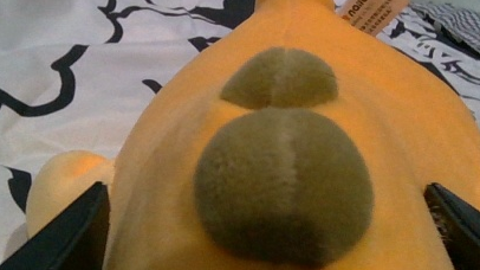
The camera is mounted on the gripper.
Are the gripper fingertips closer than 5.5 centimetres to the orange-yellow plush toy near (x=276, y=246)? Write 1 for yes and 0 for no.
1
